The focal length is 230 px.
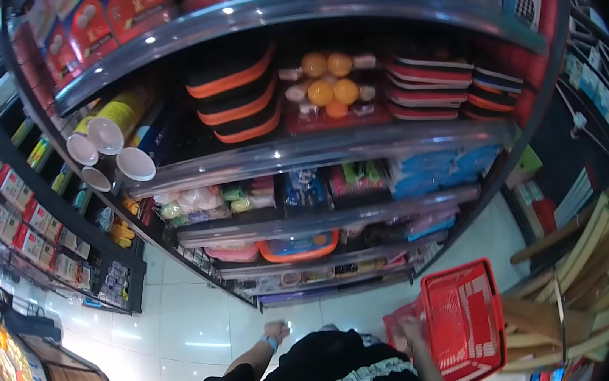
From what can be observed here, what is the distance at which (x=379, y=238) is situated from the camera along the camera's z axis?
0.756 m

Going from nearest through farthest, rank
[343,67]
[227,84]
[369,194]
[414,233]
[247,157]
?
[227,84], [343,67], [247,157], [369,194], [414,233]

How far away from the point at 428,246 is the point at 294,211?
77.0 cm

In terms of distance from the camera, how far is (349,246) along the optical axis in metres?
0.847

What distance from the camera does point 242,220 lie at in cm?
59.3

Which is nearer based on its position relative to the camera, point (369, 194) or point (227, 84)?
point (227, 84)

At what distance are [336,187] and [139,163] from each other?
450 millimetres

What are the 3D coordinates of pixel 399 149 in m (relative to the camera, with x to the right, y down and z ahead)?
(0.194, -0.083, 0.441)

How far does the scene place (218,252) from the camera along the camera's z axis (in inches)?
28.40

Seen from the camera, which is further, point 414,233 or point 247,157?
point 414,233

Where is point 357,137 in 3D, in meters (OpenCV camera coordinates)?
(0.096, -0.094, 0.405)

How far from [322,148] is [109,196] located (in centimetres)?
45.4

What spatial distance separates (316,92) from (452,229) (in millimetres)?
778

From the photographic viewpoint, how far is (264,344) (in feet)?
1.661

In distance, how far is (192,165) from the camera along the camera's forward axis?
38.9cm

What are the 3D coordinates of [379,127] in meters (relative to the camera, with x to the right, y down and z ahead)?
(0.138, -0.114, 0.401)

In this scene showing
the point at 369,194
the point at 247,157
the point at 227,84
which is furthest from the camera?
the point at 369,194

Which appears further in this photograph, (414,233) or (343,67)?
(414,233)

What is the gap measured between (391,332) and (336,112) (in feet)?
3.994

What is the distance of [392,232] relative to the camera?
726mm

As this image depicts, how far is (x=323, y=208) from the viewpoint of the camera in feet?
1.904

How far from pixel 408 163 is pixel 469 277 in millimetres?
693

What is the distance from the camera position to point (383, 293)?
141.9 cm
